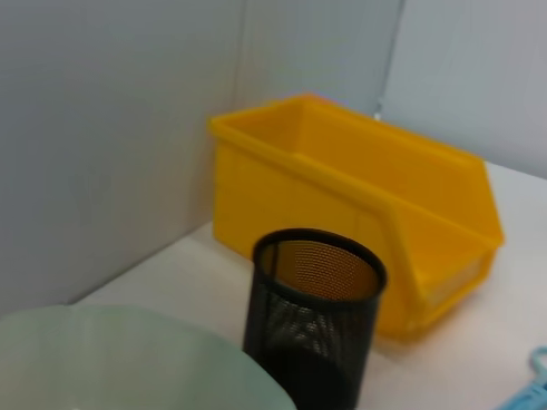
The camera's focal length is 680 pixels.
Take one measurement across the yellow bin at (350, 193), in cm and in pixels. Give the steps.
Real size ~ 24.4 cm
Edge pixels: (213, 167), (489, 270)
Apparent size = sqrt((489 - 213)**2 + (270 - 167)**2) = 295 px
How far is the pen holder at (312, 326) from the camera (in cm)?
40.8
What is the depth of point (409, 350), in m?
0.518
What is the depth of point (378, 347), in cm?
51.8
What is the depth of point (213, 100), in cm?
60.5
